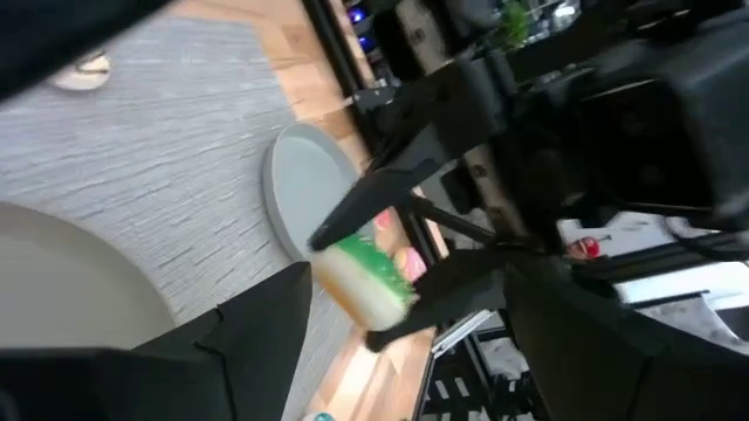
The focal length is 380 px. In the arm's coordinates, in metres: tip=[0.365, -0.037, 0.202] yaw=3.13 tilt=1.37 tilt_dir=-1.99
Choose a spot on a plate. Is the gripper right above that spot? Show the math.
Plate: at (310, 174)
Where the gripper would land: (14, 392)
Error right in the image ≈ 0.137 m
Error up in the image ≈ 0.288 m
Image right, in the arm's axes = (cos(yaw), sin(yaw)) = (cos(3.13), sin(3.13)) = (-1.000, 0.012)
Image up, in the arm's axes = (-sin(yaw), cos(yaw)) = (-0.012, -1.000)
Move = error right × image right + error up × image up = 0.137 × (-1.000, 0.012) + 0.288 × (-0.012, -1.000) = (-0.140, -0.286) m
New position = tip + move = (0.365, -0.037) + (-0.140, -0.286) = (0.225, -0.323) m
Length of the move = √((-0.140)² + (-0.286)²) = 0.318 m
Lined up (within 0.02 m)? 0.318 ≥ 0.02, so no
